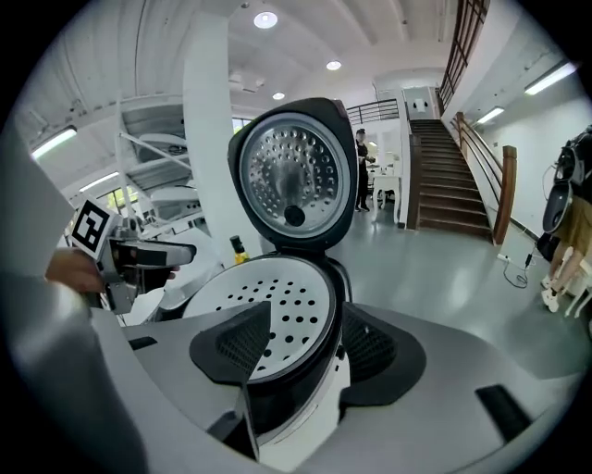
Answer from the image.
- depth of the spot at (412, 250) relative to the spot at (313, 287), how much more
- approx. 113.4 centimetres
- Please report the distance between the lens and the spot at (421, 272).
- approx. 106.0 centimetres
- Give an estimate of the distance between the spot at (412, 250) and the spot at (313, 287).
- approx. 168.2 centimetres
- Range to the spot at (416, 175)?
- approx. 145.4 centimetres
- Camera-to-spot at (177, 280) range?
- approx. 85.4 centimetres
